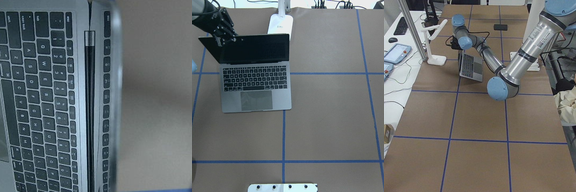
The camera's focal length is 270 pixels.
- So which is further, the keyboard at (x=35, y=106) or point (x=171, y=52)?
A. point (x=171, y=52)
B. the keyboard at (x=35, y=106)
- A
- Estimate the distance from the camera to point (x=76, y=92).
A. 167 mm
B. 314 mm
C. 47 mm
D. 89 mm
- B
- what depth is point (x=143, y=120) at
A. 210 mm
B. 423 mm
- B
